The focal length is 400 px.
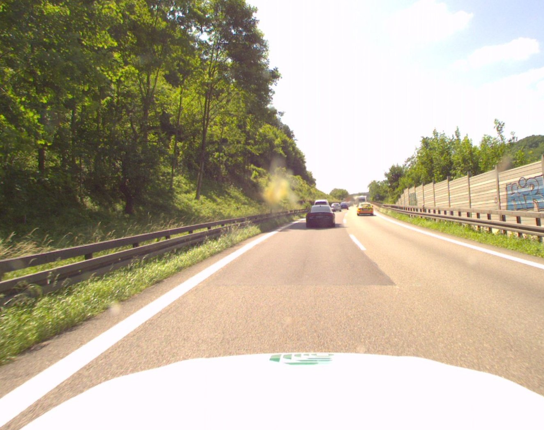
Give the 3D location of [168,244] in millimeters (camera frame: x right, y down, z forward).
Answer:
(-2653, 746, 10586)

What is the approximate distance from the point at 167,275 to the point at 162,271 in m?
0.14

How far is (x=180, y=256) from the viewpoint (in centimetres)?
1026

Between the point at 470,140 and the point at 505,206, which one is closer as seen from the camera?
the point at 505,206

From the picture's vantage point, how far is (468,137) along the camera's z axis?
33260mm

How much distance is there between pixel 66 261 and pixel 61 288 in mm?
1570

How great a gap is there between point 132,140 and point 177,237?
15.7 meters

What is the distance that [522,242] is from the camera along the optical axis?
41.7ft

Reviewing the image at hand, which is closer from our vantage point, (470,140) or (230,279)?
(230,279)

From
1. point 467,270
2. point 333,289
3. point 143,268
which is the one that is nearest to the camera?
point 333,289

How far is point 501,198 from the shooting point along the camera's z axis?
18.2m

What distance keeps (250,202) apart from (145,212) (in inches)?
670

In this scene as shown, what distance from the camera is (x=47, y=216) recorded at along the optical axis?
802 inches

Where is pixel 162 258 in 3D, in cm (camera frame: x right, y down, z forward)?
(-270, 106, 1019)

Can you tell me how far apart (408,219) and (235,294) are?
26.4m

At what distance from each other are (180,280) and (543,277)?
24.3ft

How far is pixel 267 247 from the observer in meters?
14.1

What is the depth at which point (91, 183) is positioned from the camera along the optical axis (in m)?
28.5

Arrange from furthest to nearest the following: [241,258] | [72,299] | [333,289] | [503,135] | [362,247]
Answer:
[503,135] → [362,247] → [241,258] → [333,289] → [72,299]

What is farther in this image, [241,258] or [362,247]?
[362,247]

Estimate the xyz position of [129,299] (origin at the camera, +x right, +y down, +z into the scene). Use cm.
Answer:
(-226, 133, 659)

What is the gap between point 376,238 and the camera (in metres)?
17.5

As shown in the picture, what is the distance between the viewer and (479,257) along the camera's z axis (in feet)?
35.9
